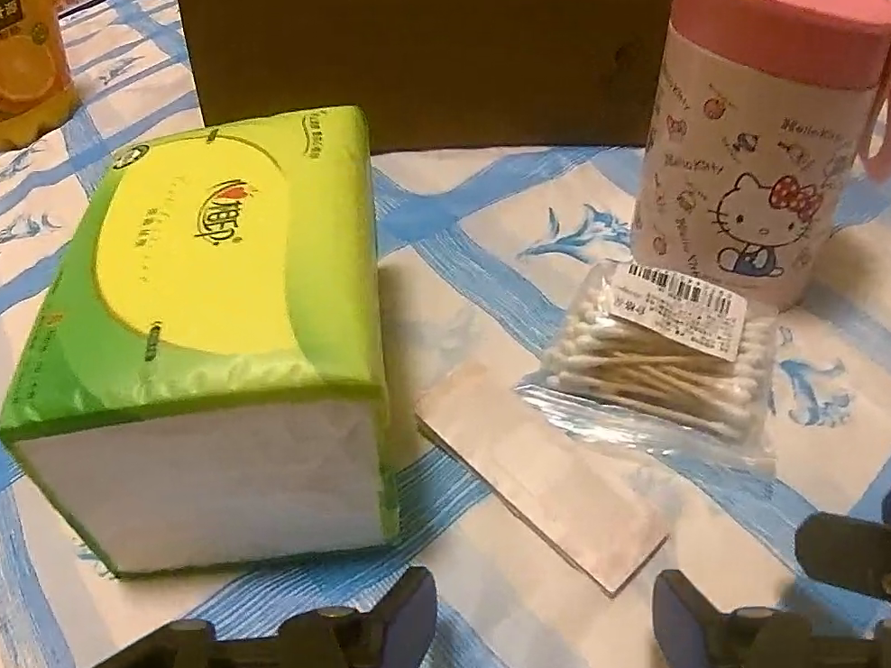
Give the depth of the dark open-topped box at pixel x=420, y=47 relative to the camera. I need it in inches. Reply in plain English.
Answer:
From the lens, the dark open-topped box at pixel x=420, y=47 is about 11.4 inches away.
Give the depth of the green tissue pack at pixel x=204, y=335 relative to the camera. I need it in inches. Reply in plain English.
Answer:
From the lens, the green tissue pack at pixel x=204, y=335 is about 5.4 inches away.
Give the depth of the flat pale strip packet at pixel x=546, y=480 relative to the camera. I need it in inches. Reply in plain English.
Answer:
From the lens, the flat pale strip packet at pixel x=546, y=480 is about 8.3 inches away.
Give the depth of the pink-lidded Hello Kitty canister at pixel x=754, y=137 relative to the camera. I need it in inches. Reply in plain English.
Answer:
From the lens, the pink-lidded Hello Kitty canister at pixel x=754, y=137 is about 8.4 inches away.
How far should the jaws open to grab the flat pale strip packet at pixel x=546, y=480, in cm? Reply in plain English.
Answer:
From the image, the width of the flat pale strip packet at pixel x=546, y=480 is estimated at 3.0 centimetres.
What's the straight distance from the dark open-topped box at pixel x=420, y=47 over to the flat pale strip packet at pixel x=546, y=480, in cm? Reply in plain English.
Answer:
Measured point to point, the dark open-topped box at pixel x=420, y=47 and the flat pale strip packet at pixel x=546, y=480 are 22.4 centimetres apart.
